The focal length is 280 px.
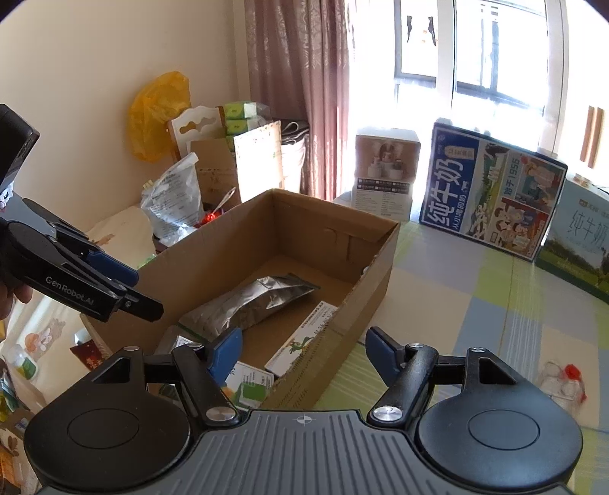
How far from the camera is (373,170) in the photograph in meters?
0.533

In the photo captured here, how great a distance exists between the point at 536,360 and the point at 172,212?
1182 millimetres

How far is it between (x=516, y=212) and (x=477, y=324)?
0.255 metres

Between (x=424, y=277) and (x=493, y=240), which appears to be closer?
(x=424, y=277)

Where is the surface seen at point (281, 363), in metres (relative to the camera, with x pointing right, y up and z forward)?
(-0.026, -0.113, 0.307)

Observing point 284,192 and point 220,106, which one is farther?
point 220,106

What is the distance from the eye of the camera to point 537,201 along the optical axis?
39.4cm

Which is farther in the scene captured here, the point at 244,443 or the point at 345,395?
the point at 345,395

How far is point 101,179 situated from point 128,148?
231 millimetres

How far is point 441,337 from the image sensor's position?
35.5cm

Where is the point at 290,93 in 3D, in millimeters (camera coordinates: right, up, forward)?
(-85, 1050, 1534)

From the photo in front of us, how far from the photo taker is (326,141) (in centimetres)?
151.8

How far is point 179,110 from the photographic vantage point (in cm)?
115.9

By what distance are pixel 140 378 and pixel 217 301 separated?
288mm

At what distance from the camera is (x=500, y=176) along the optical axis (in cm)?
42.0

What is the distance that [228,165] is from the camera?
1.056 m

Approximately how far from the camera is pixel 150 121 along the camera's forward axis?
1.095 m
